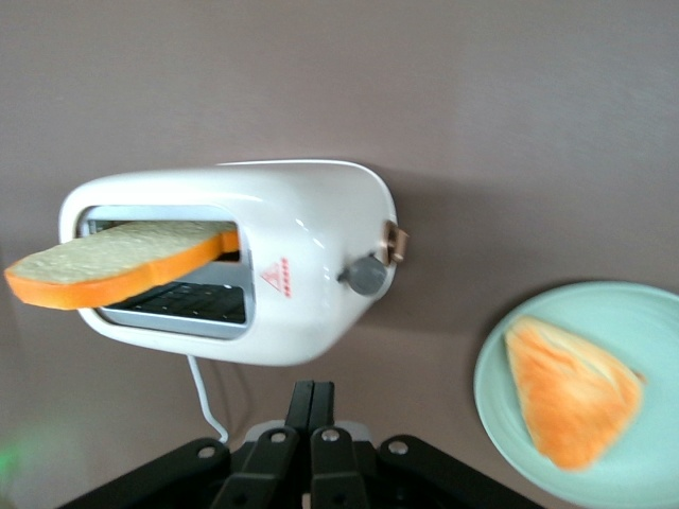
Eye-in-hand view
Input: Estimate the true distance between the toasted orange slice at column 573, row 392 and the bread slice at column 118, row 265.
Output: Approximately 326 mm.
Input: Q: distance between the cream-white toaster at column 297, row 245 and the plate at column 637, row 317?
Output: Somewhere around 276 mm.
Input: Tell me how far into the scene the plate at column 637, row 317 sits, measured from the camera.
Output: The depth is 319 mm.
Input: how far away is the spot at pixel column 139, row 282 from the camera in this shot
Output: That's 222 mm.
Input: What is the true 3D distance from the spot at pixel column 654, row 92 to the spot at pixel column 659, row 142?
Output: It comes to 36 mm.
